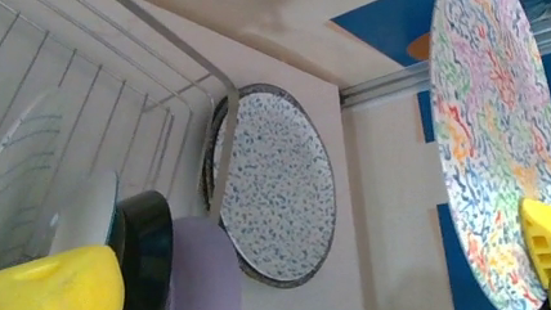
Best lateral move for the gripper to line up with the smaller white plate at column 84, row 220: left.
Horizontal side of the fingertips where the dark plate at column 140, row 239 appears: left
